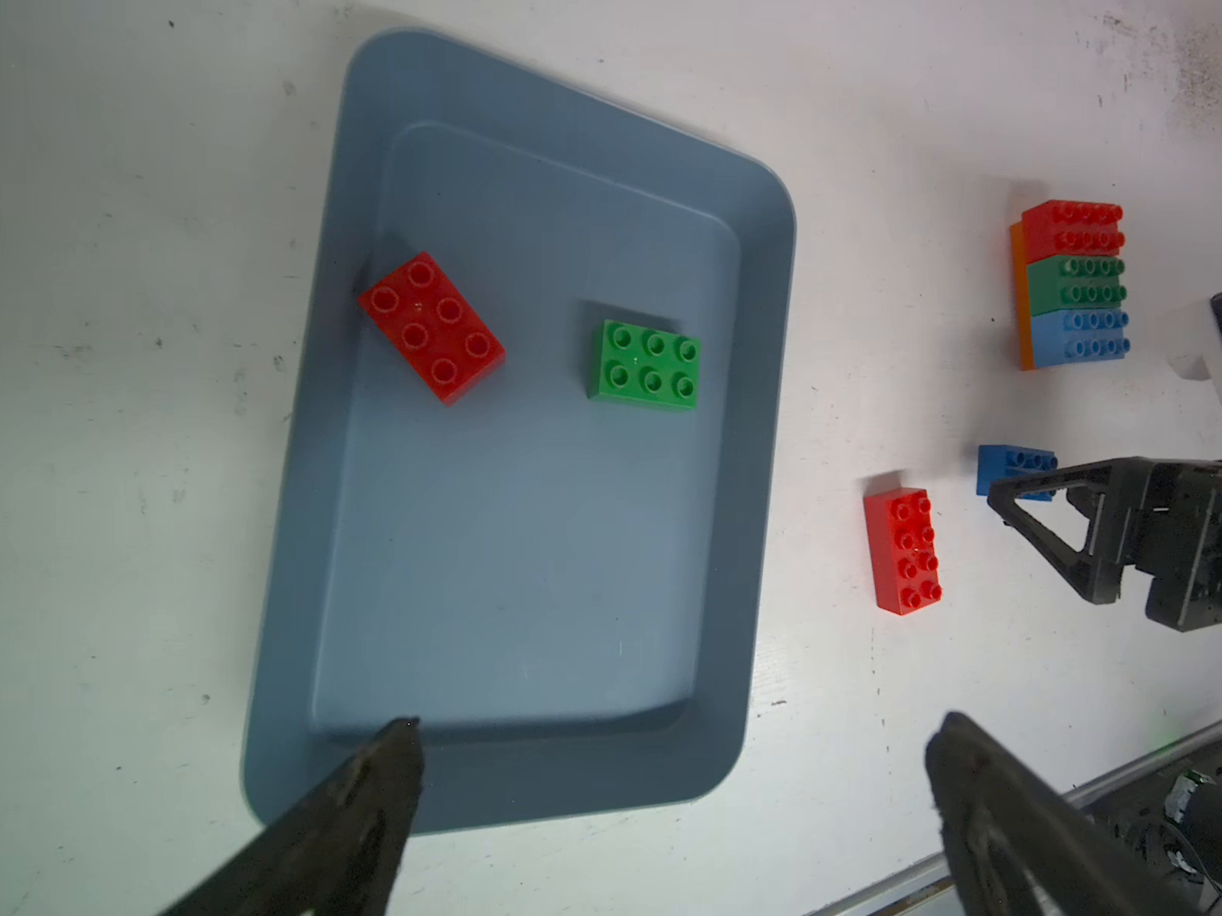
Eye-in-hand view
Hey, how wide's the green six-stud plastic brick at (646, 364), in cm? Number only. 3.2
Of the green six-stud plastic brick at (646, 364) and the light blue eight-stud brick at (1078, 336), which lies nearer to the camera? green six-stud plastic brick
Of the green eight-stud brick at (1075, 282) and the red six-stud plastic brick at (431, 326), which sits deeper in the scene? green eight-stud brick
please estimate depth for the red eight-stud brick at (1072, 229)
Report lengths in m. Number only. 0.323
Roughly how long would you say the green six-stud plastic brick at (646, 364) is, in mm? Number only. 51
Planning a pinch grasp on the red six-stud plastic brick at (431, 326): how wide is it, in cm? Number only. 3.1
